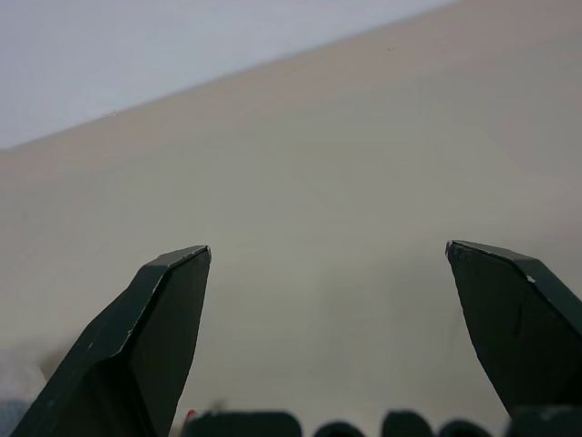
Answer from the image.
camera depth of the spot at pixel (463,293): 95mm
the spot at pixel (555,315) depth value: 64mm
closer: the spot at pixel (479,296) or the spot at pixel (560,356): the spot at pixel (560,356)
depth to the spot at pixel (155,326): 67mm
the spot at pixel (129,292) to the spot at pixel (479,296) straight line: 80mm
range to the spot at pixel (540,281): 70mm
